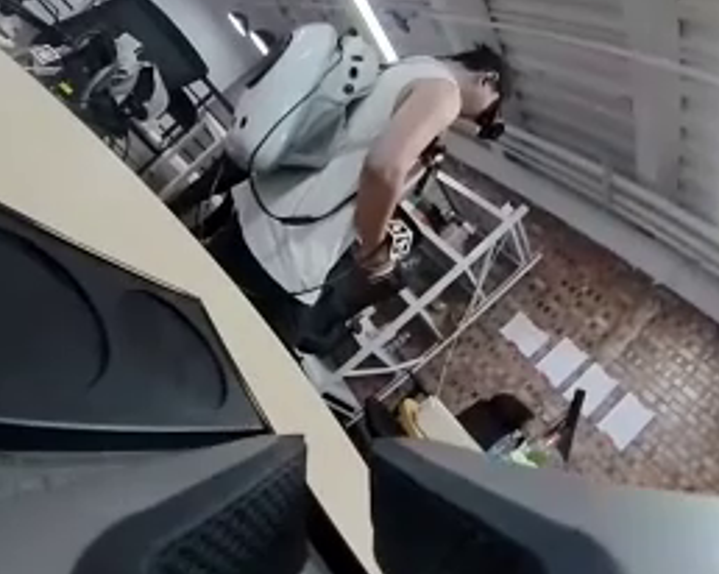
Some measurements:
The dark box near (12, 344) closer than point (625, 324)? Yes.
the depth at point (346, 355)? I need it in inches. 106.4 inches.
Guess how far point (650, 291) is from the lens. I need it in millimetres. 2507 millimetres.
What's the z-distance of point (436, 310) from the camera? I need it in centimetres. 282.6 centimetres.
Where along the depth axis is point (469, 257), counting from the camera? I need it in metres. 2.577 metres.
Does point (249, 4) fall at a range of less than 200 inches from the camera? Yes.
